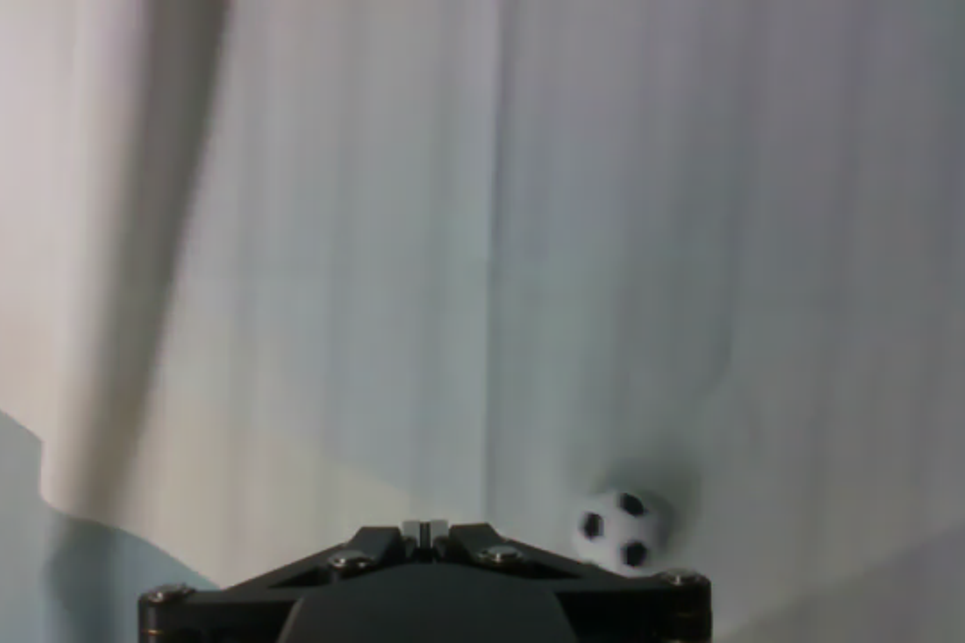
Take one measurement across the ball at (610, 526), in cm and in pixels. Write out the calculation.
Real size ≈ 3.4 cm
Endpoints: (575, 518), (665, 540)
Size in the image = √((665 - 575)² + (540 - 518)²) = 93 px
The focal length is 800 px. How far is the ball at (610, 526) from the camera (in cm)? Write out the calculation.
Depth = focal length × real size / size in the image = 800 × 3.4 / 93 = 29.2 cm
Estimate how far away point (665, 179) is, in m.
0.32
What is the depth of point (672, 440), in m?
0.33
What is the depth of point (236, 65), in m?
0.33
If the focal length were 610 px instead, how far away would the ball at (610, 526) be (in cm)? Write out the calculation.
Depth = focal length × real size / size in the image = 610 × 3.4 / 93 = 22.3 cm
